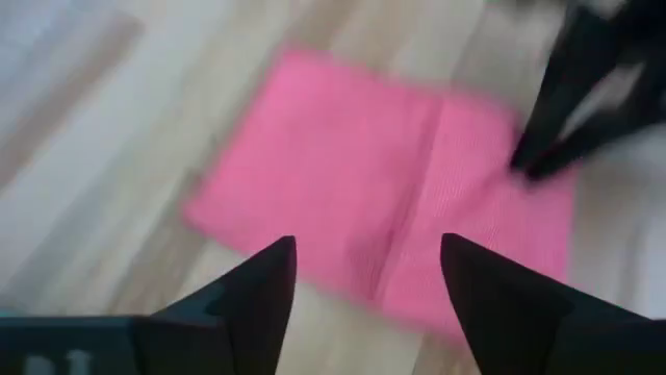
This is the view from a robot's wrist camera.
Question: Who is nearer to the camera, the point at (159,96) or the point at (487,253)?
Answer: point at (487,253)

Question: Please compute the straight-line distance between the point at (487,253) and the point at (159,96). I need it in cm. Just the number.
Answer: 22.4

Question: So how much further back is the point at (73,96) than the point at (346,239), then? I need it in cm. Just the number.
Answer: 3.1

Question: need distance the point at (611,188) to the point at (495,202)
I need it in cm. Just the number.
Answer: 7.5

